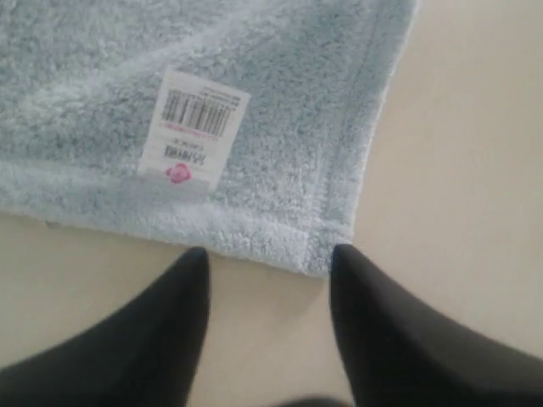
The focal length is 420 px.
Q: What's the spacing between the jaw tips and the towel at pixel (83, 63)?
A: around 4.3 inches
